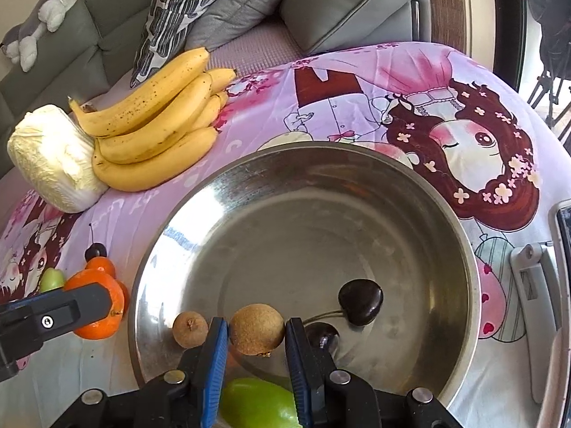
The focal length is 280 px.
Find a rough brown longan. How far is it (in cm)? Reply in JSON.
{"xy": [256, 328], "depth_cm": 11.5}
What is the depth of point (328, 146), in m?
0.19
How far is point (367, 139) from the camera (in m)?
0.22
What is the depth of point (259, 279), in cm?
20.2
